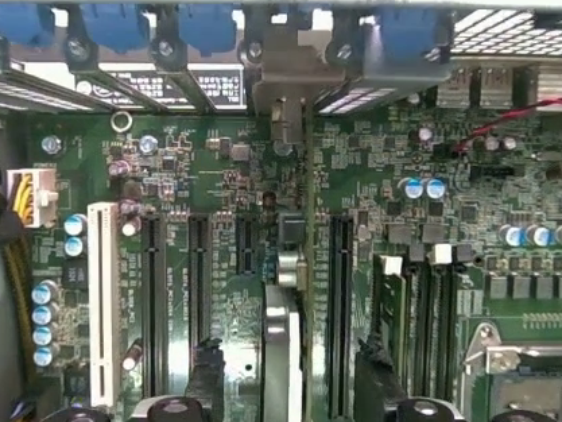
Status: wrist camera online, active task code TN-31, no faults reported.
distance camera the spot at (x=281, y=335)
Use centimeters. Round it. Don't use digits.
Seventeen centimetres
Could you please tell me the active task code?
TN-31
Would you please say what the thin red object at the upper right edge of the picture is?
It is a wire.
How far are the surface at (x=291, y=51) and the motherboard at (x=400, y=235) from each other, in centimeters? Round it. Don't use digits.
Thirteen centimetres
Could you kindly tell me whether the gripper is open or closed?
It is open.
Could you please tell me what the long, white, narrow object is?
It is a white expansion slot on the circuit board.
